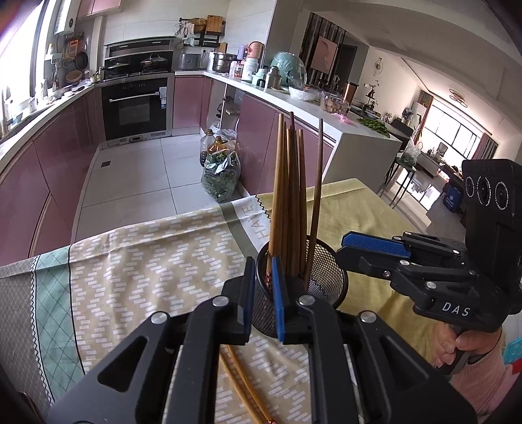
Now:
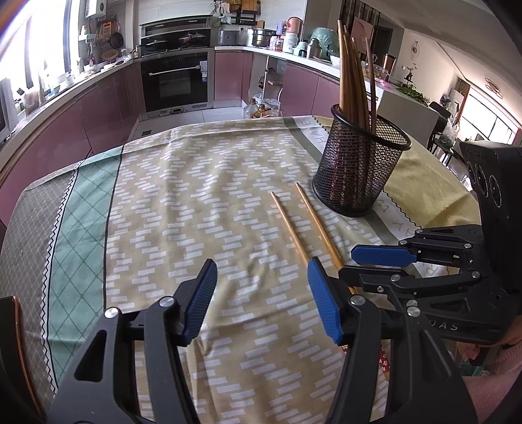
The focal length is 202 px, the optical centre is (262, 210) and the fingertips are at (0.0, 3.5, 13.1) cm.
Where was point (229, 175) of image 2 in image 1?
[166, 304]
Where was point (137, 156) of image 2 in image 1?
[83, 267]
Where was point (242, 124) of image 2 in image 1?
[178, 224]
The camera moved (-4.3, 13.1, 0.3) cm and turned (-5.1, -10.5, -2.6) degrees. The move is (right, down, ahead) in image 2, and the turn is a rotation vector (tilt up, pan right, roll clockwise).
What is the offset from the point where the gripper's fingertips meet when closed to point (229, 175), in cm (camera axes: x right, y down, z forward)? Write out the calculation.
Match in image 1: (166, 304)
Lens distortion: too large to triangulate
Depth by eye: about 23.1 cm
Right of the camera: about -3.9 cm
Down from the camera: about -4.1 cm
From the fingertips = (right, down, depth) - fingertips = (-3.9, -4.1, 23.1) - (0.0, 3.5, 13.1) = (-3.9, -7.6, 10.0) cm
Between the fingers? no
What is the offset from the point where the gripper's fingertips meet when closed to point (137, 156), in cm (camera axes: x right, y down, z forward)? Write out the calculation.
Match in image 1: (83, 267)
Lens distortion: too large to triangulate
Depth by eye: about 24.2 cm
Right of the camera: about -18.0 cm
Down from the camera: about -7.9 cm
From the fingertips = (right, down, depth) - fingertips = (-18.0, -7.9, 24.2) - (0.0, 3.5, 13.1) = (-18.0, -11.4, 11.1) cm
Between the fingers? no
